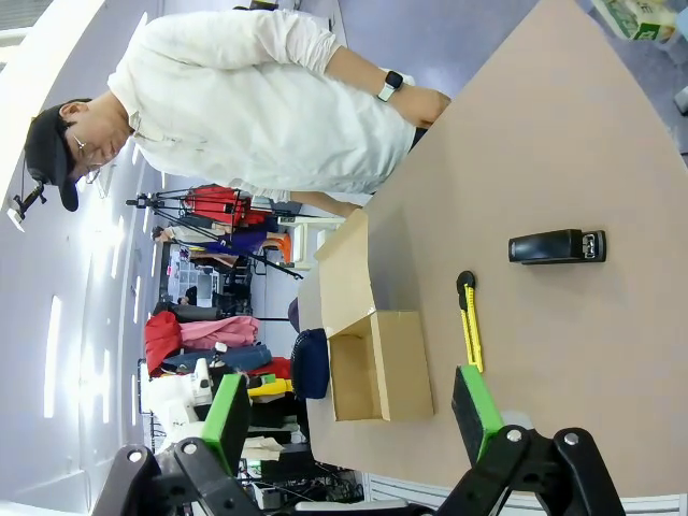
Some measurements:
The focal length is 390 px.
Operator: between pixel column 658, row 272 and pixel column 214, row 276 which is further from camera
Robot: pixel column 214, row 276
Operator: between pixel column 312, row 25 and pixel column 340, row 311 which is further from camera
Robot: pixel column 340, row 311
Operator: between pixel column 586, row 18 and pixel column 406, row 227 which is further from camera
Robot: pixel column 406, row 227
Operator: I'm wondering how far pixel column 312, row 25 is from pixel column 658, row 272. Answer in centimeters. A rough figure will do. Digits only.
Robot: 67
Operator: Please determine how far apart pixel column 406, row 227 and pixel column 409, row 358 are. Answer in centimeters. A rough figure will do. Digits only.
Robot: 24
Operator: Find the depth of pixel column 409, row 358. Answer in centimeters. A rough figure will do. Digits only.
Robot: 62
